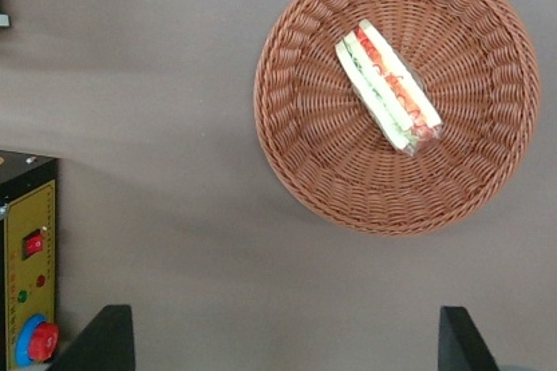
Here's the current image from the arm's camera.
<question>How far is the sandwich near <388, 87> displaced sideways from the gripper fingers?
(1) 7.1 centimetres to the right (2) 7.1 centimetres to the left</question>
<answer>1</answer>
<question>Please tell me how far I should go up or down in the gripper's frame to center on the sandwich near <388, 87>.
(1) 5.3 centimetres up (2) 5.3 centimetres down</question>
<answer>1</answer>
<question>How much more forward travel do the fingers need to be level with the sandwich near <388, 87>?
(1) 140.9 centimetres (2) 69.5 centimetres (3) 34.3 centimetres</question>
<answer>3</answer>
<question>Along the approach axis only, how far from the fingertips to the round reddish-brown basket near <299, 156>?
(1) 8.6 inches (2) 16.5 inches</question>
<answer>2</answer>
